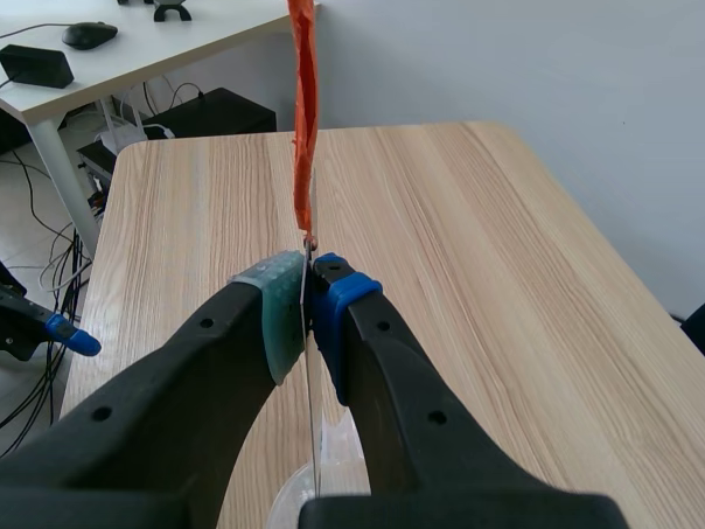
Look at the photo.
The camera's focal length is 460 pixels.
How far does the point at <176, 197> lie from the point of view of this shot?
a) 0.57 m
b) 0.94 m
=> a) 0.57 m
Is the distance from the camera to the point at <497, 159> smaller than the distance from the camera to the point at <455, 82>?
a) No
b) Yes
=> b) Yes
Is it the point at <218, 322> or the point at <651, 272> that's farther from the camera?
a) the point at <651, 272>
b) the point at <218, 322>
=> a) the point at <651, 272>
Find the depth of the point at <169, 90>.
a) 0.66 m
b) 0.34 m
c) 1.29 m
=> c) 1.29 m
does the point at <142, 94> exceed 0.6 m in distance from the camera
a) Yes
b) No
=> a) Yes
